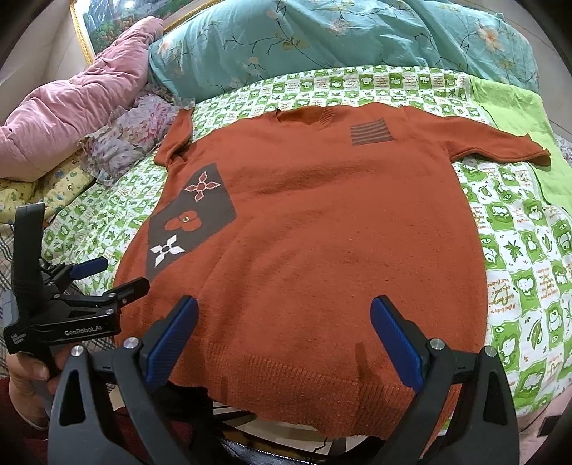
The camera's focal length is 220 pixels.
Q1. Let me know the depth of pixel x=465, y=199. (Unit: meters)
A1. Approximately 0.169 m.

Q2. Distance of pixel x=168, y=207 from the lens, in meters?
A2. Approximately 0.323 m.

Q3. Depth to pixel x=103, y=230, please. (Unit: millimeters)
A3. Approximately 362 mm.

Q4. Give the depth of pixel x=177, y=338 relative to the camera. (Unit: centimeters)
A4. Approximately 8.3 cm.

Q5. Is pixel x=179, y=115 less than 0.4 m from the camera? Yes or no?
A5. No.

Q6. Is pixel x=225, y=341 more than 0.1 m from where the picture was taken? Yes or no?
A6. Yes.

